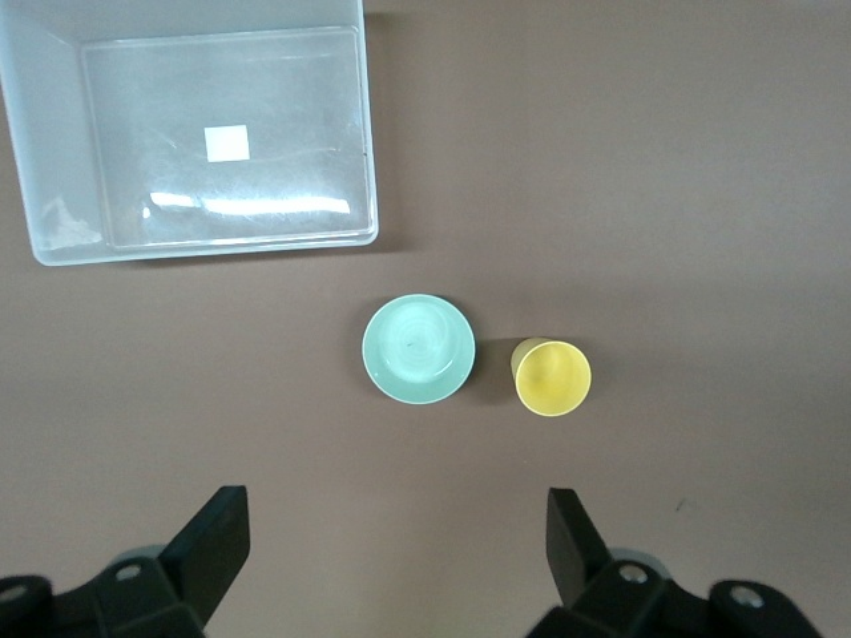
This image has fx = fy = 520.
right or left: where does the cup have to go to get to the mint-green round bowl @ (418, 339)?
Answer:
Left.
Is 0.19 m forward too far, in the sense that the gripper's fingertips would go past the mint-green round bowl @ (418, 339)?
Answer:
No.
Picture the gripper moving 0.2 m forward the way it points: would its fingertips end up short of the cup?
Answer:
Yes.
